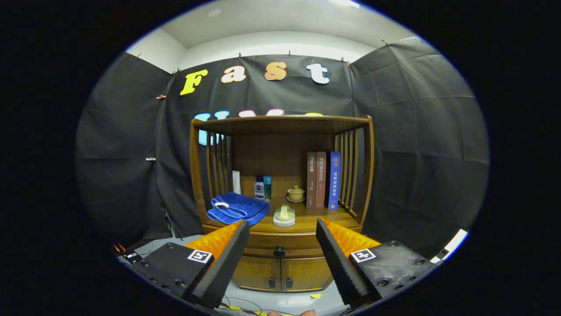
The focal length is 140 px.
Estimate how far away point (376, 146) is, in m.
0.875
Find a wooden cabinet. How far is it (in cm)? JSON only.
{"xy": [280, 184], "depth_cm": 71.7}
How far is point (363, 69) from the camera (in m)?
0.882
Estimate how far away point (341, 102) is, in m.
1.057
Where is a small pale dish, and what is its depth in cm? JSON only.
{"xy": [284, 216], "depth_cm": 42.6}
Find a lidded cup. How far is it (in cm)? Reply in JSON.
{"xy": [296, 193], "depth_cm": 62.5}
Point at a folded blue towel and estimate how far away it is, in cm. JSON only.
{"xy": [237, 207], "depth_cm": 44.2}
